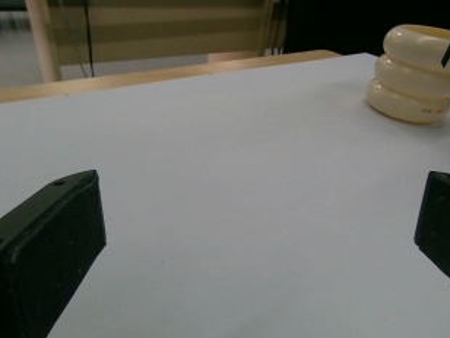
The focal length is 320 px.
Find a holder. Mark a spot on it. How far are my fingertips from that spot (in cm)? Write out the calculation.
Where the fingertips would meet: pixel (254, 181), depth ≈ 11.2 cm
Holder: pixel (420, 81), depth ≈ 36.4 cm
Ahead = object depth - fingertip depth = 36.4 - 11.2 = 25.2 cm
Right of the fingertips ≈ 21.4 cm
Down from the fingertips ≈ -11.1 cm
Distance = sqrt(ahead^2 + right^2 + down^2) = sqrt(25.2^2 + 21.4^2 + (-11.1)^2) = 34.9 cm
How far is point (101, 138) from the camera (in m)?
0.296
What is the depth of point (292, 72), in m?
0.517
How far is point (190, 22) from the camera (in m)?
1.622
